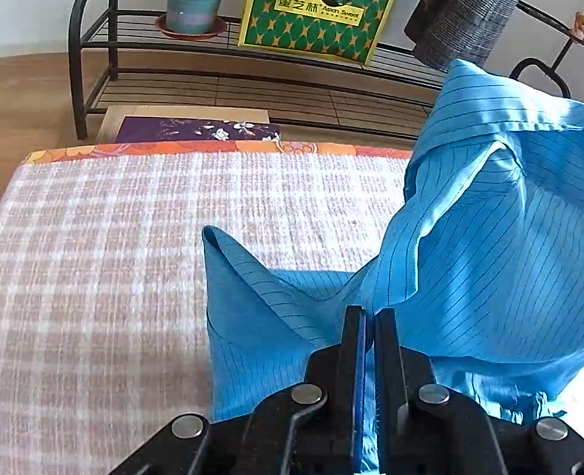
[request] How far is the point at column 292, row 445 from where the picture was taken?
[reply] 69mm
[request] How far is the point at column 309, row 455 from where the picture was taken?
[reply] 69mm
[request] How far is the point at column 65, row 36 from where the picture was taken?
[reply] 1085mm
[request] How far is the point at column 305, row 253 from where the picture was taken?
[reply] 390mm
